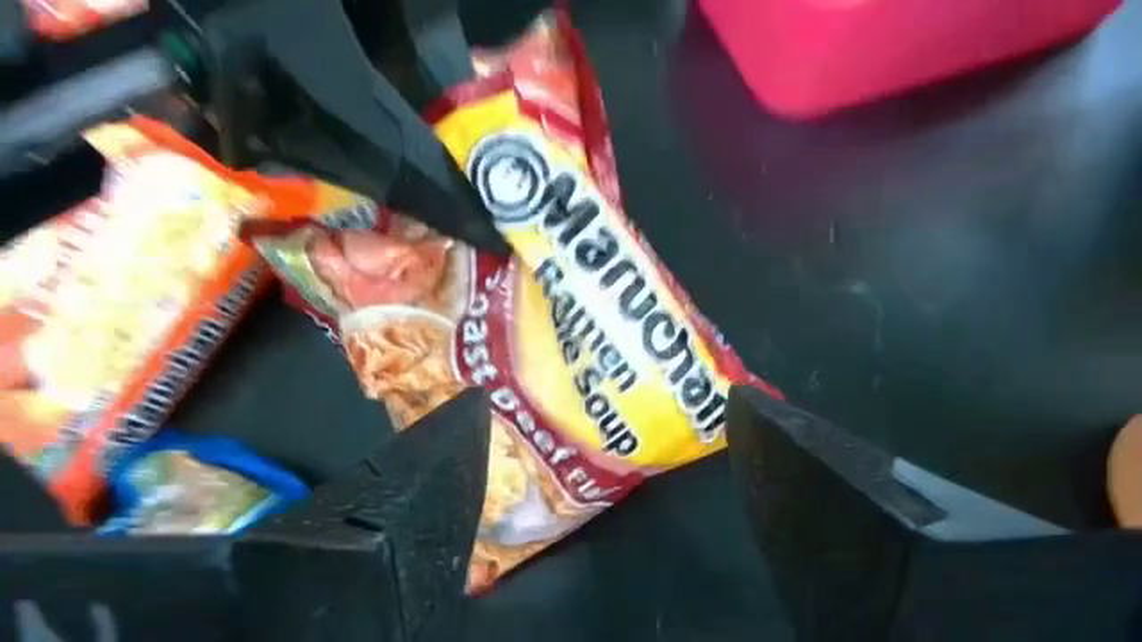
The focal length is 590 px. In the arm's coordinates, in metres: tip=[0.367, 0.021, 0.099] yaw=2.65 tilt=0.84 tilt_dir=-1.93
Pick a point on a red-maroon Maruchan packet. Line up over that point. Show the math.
Red-maroon Maruchan packet: pixel (564, 327)
Where the gripper would land: (644, 487)
Offset right in the picture ≈ -0.017 m
Offset up in the picture ≈ 0.036 m
Picture right, in the arm's axes = (cos(yaw), sin(yaw)) = (cos(2.65), sin(2.65)) = (-0.882, 0.472)
Picture up, in the arm's axes = (-sin(yaw), cos(yaw)) = (-0.472, -0.882)
Move = offset right × picture right + offset up × picture up = -0.017 × (-0.882, 0.472) + 0.036 × (-0.472, -0.882) = (-0.002, -0.040) m
Goal = tip + move = (0.367, 0.021) + (-0.002, -0.040) = (0.365, -0.019) m
Distance to move = √((-0.002)² + (-0.040)²) = 0.040 m
Already lined up (within 0.02 m)? 0.040 ≥ 0.02, so no
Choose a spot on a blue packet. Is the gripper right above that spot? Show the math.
Blue packet: pixel (197, 487)
Where the gripper would land: (644, 487)
Offset right in the picture ≈ -0.132 m
Offset up in the picture ≈ 0.002 m
Picture right, in the arm's axes = (cos(yaw), sin(yaw)) = (cos(2.65), sin(2.65)) = (-0.882, 0.472)
Picture up, in the arm's axes = (-sin(yaw), cos(yaw)) = (-0.472, -0.882)
Move = offset right × picture right + offset up × picture up = -0.132 × (-0.882, 0.472) + 0.002 × (-0.472, -0.882) = (0.115, -0.064) m
Goal = tip + move = (0.367, 0.021) + (0.115, -0.064) = (0.482, -0.043) m
Distance to move = √(0.115² + (-0.064)²) = 0.132 m
Lined up (within 0.02 m)? 0.132 ≥ 0.02, so no
